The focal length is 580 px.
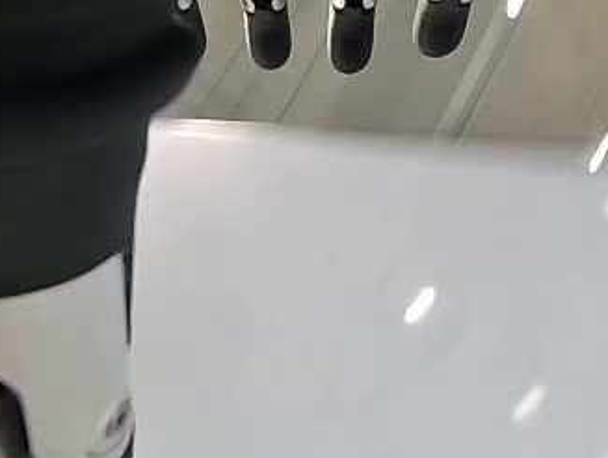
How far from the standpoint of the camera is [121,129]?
6.3cm

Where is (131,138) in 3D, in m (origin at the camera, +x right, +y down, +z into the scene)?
(-0.020, -0.011, 0.067)

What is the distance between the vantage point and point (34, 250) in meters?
0.064

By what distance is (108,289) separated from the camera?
7.4 cm

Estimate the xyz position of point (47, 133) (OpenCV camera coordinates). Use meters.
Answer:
(-0.025, -0.009, 0.056)

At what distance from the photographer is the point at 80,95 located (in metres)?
0.056

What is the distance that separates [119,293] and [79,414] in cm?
1.7

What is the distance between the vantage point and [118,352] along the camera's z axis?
81mm

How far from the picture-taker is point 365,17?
0.188 metres

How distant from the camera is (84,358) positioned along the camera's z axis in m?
0.075

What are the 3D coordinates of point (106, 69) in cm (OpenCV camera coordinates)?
(-2.0, -1.6, 5.7)

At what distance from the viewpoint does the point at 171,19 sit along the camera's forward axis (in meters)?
0.063

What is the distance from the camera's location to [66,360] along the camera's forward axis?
0.073m
